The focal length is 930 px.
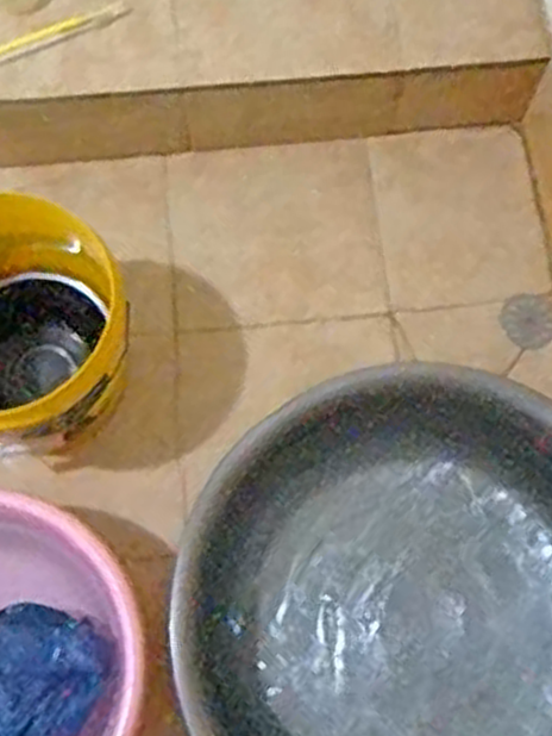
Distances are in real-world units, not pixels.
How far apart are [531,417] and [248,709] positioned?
492 mm

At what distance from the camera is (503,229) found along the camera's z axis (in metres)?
1.355

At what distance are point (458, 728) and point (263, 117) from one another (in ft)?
2.751

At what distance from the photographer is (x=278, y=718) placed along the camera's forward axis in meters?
1.084

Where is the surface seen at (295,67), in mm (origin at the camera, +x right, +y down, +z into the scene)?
(27, -412, 1246)

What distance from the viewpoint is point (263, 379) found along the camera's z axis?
1.280 m

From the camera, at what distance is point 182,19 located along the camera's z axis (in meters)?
1.228

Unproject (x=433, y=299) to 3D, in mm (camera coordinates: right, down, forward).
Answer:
(229, -100, 1336)

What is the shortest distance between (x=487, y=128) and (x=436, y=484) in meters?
0.584

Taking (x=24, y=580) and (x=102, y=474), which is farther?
(x=102, y=474)

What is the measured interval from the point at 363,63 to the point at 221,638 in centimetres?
76.8

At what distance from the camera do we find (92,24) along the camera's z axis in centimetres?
122.0

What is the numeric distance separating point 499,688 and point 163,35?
0.926 m

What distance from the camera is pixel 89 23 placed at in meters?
1.221

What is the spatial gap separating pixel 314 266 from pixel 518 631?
0.566 meters

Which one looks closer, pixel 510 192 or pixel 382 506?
pixel 382 506

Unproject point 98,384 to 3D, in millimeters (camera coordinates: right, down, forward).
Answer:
(-205, 17, 1084)

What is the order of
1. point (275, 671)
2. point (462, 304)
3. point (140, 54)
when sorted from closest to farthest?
point (275, 671) → point (140, 54) → point (462, 304)

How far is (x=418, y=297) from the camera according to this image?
1338 millimetres

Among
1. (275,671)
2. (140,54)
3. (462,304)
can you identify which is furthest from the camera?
(462,304)

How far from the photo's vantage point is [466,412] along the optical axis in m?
1.197

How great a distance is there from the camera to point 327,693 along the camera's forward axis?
1101 mm
